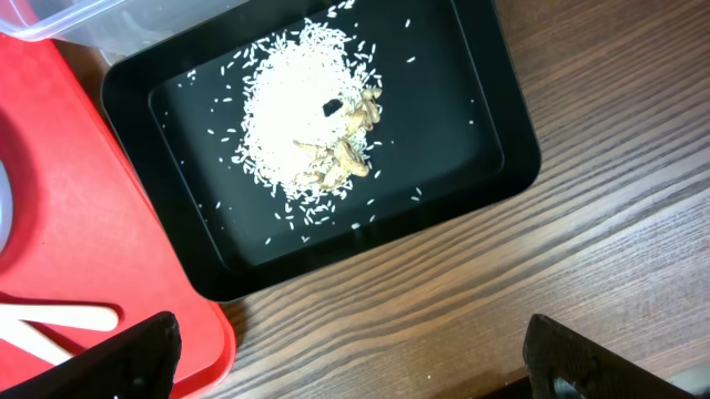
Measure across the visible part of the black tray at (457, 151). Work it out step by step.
Real size ≈ 27.0 cm
Opposite edges: (144, 187), (506, 51)
Size in pixels = √((506 - 144)² + (187 - 51)²) = 387 px
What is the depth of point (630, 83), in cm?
27.2
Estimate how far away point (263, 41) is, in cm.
27.2
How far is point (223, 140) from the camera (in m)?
0.29
